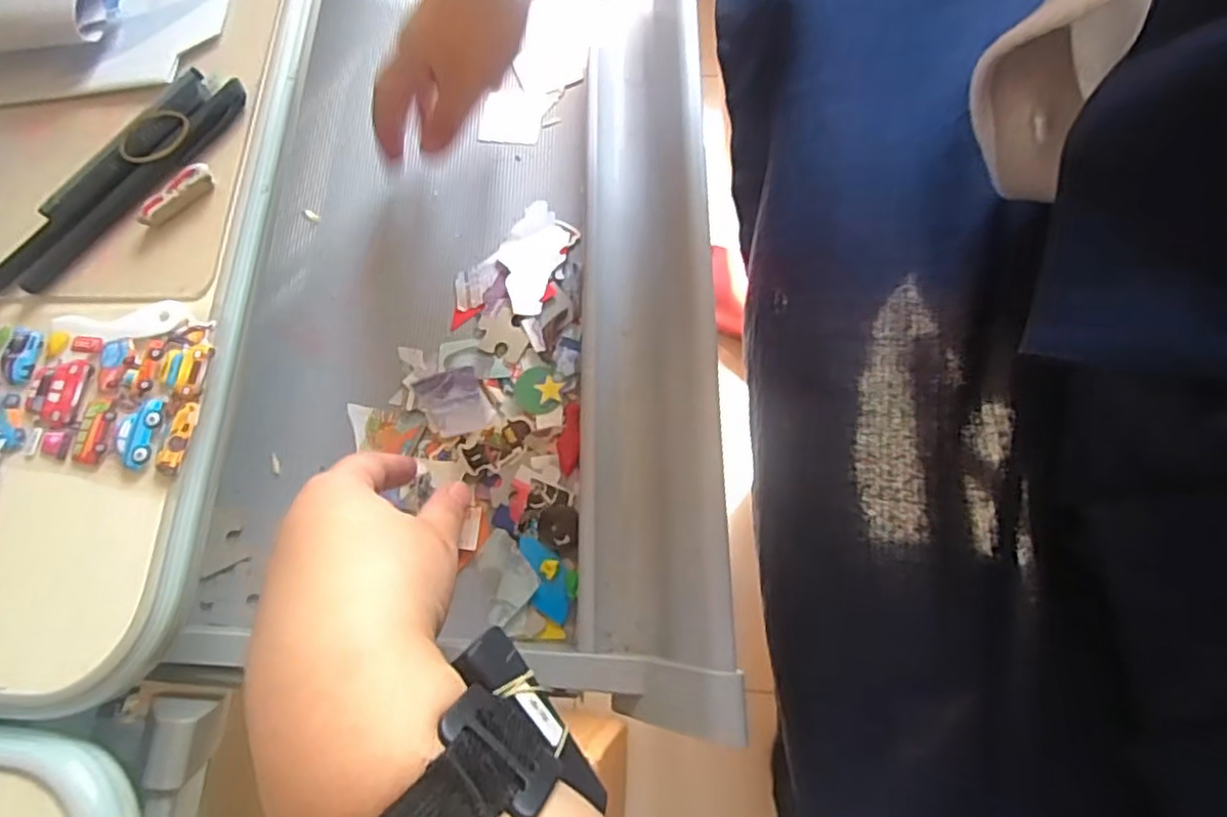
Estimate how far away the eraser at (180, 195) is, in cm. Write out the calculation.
Endpoints: (138, 223), (210, 169)
Real size ≈ 4.3 cm
Apparent size = √((210 − 138)² + (223 − 169)²) = 90 px
Focal length ≈ 660 px
Depth = focal length × real size ÷ apparent size = 660 × 4.3 ÷ 90 = 31.5 cm
